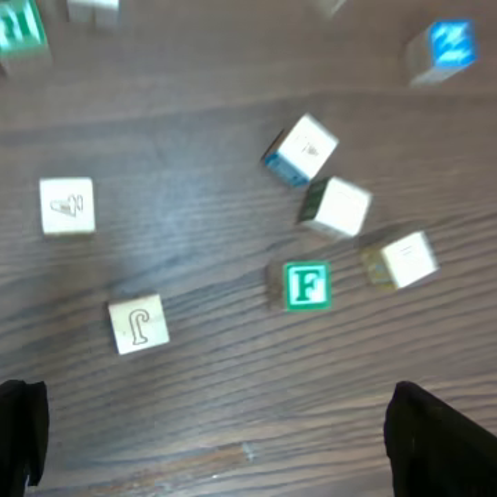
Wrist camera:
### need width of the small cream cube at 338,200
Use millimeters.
40 mm

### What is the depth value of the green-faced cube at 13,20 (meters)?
0.253 m

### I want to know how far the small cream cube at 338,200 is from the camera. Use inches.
11.3 in

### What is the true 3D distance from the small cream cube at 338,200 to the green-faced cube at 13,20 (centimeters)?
22.1 cm

